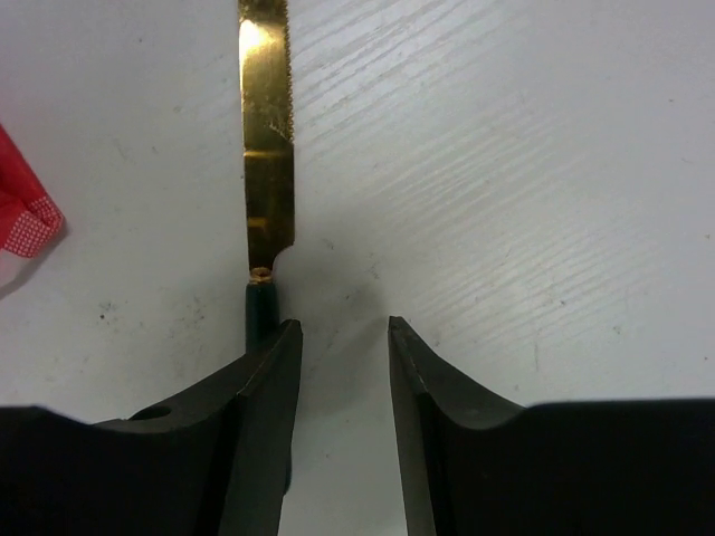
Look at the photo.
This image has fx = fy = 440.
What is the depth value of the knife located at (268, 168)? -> Roughly 14.4 centimeters.
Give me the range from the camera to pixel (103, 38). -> Roughly 13.4 centimeters.
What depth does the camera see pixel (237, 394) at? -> Roughly 8.3 centimeters.
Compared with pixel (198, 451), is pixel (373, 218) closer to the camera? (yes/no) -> No.
